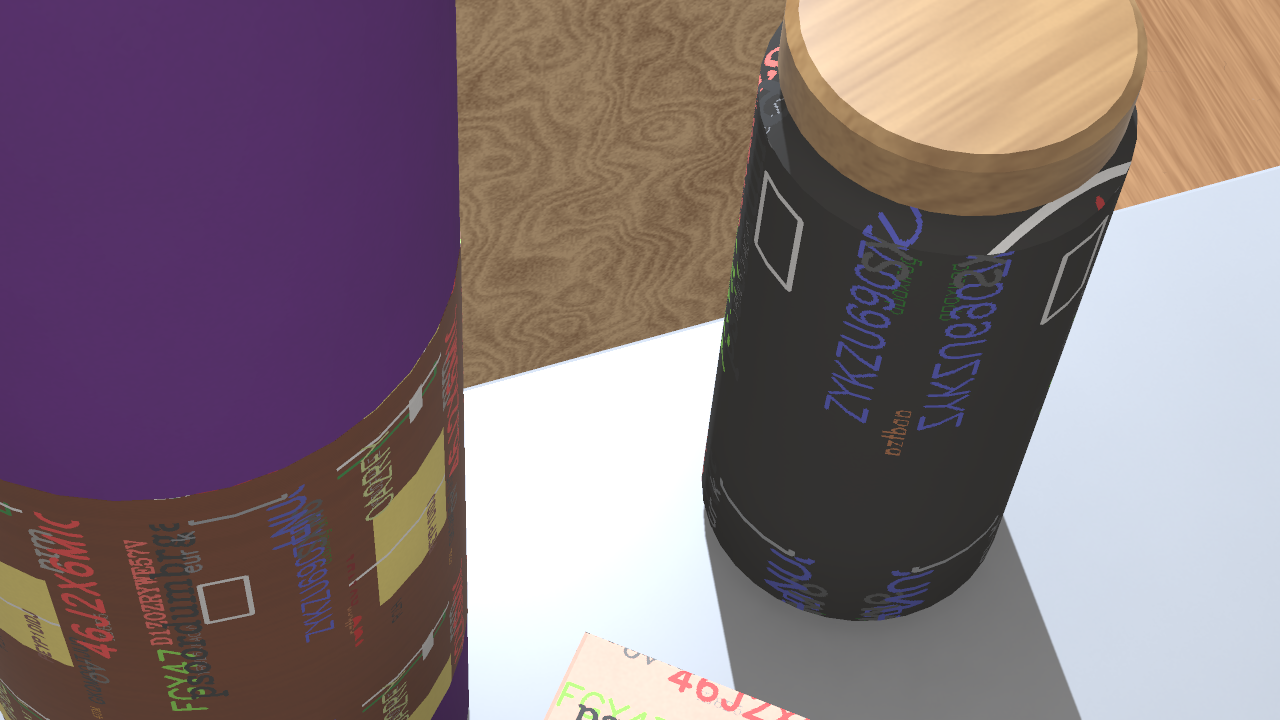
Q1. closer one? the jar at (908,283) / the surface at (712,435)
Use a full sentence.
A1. The nearer to the camera, of the jar at (908,283) and the surface at (712,435), is the jar at (908,283).

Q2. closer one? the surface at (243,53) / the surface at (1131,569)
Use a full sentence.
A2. The nearer to the camera, of the surface at (243,53) and the surface at (1131,569), is the surface at (243,53).

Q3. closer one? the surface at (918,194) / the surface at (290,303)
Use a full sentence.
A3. The nearer to the camera, of the surface at (918,194) and the surface at (290,303), is the surface at (290,303).

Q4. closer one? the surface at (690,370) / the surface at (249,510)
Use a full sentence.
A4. The nearer to the camera, of the surface at (690,370) and the surface at (249,510), is the surface at (249,510).

